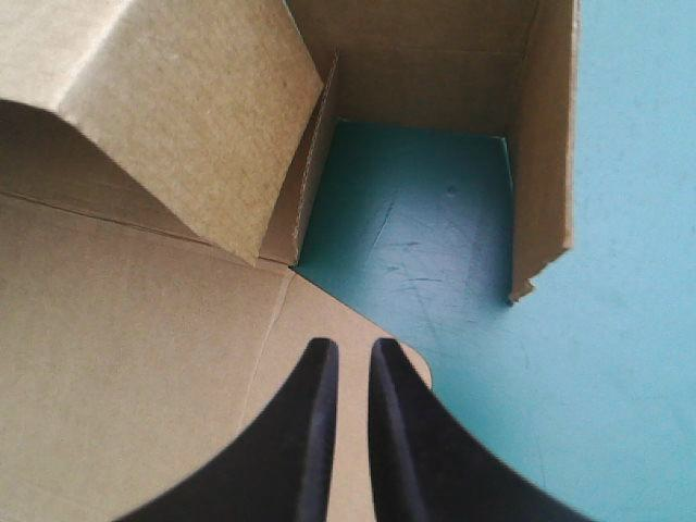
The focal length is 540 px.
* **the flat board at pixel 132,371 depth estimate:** 32.5 cm
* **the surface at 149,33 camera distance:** 14.8 cm
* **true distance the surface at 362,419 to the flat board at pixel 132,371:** 14.2 cm
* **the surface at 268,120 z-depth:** 23.3 cm
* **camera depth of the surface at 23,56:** 12.7 cm
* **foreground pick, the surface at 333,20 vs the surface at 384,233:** the surface at 333,20
